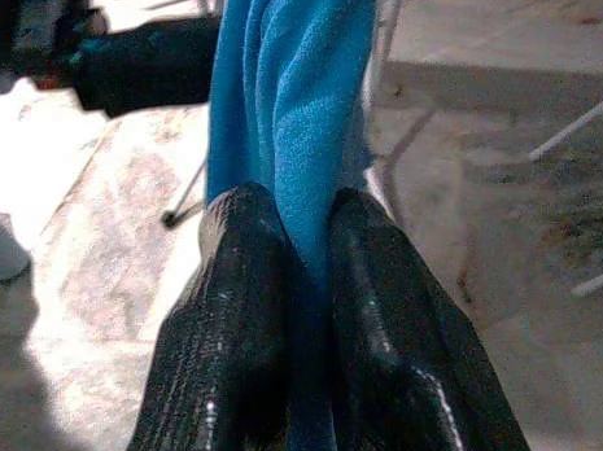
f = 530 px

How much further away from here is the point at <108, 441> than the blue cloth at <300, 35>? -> 742mm
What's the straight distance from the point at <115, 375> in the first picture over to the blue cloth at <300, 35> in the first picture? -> 907mm
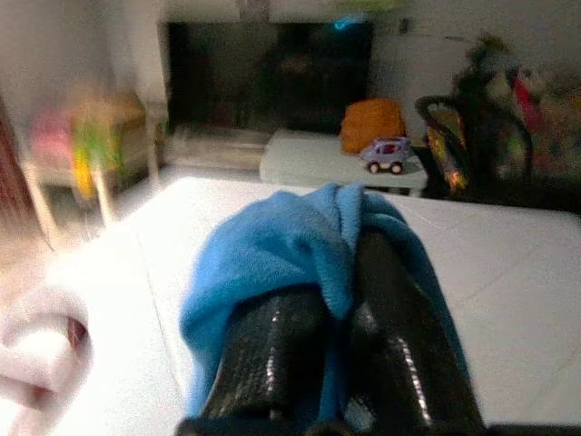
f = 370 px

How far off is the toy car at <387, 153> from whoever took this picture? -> 1456mm
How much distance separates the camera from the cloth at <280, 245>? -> 70mm
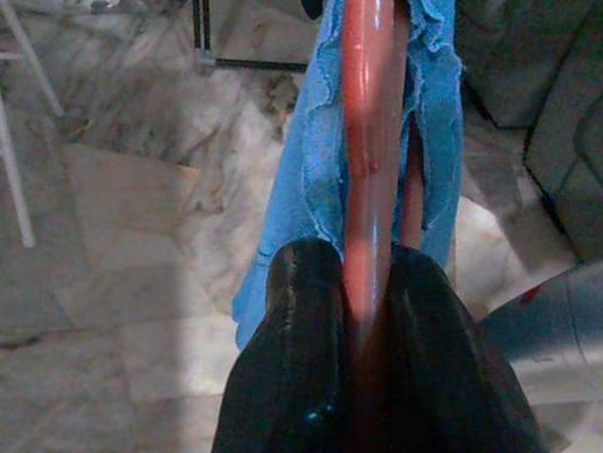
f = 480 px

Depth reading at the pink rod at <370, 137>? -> 79mm
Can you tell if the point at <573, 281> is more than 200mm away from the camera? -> yes
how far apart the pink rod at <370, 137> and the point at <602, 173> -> 1025mm
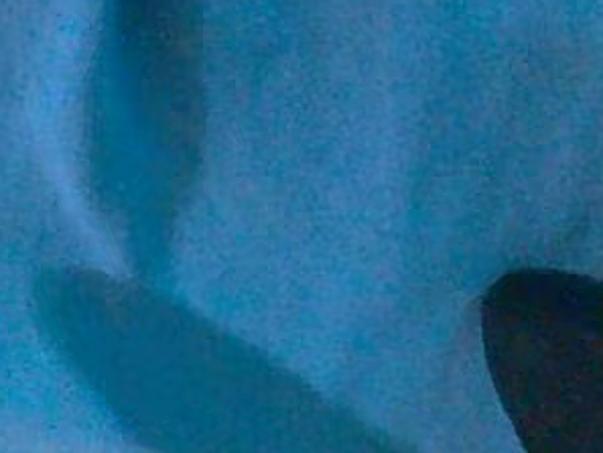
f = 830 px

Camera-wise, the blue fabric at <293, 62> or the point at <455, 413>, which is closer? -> the blue fabric at <293, 62>
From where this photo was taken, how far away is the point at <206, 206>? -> 105mm
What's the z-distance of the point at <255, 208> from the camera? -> 104mm
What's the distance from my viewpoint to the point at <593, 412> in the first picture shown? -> 892mm
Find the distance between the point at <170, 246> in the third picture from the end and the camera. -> 508mm
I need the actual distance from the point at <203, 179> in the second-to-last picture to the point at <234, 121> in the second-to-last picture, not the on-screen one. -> 216mm
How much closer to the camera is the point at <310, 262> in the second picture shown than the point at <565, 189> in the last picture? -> 31mm
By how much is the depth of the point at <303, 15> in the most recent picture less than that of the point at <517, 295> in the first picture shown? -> 923mm
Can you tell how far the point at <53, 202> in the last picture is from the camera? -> 105mm
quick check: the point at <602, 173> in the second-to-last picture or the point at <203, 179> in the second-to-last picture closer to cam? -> the point at <602, 173> in the second-to-last picture
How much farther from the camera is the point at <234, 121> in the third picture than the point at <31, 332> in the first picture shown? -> 287mm
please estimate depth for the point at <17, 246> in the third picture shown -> 923mm
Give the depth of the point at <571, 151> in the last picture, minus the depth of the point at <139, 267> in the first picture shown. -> -930mm
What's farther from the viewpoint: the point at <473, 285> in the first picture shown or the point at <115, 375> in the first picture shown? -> the point at <473, 285> in the first picture shown
